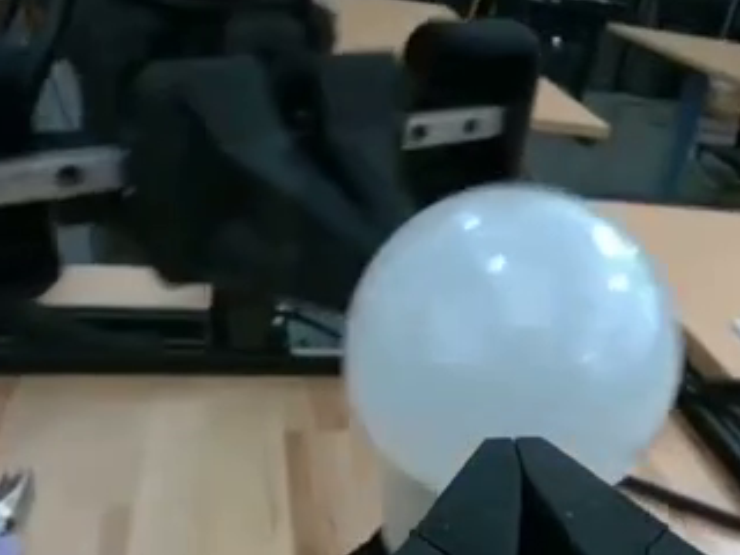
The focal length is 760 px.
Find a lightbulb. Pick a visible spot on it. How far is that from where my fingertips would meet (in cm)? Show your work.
Where the fingertips would meet: pixel (532, 469), depth ≈ 10.9 cm
Lightbulb: pixel (514, 331), depth ≈ 11.7 cm
Forward = object depth − fingertip depth = 11.7 − 10.9 = 0.8 cm
Right of the fingertips ≈ -0.2 cm
Down from the fingertips ≈ -2.0 cm
Total distance = √(forward² + right² + down²) = √(0.8² + (-0.2)² + (-2.0)²) = 2.2 cm
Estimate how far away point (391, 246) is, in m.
0.13
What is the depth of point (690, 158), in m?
3.53
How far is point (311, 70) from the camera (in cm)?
19.3
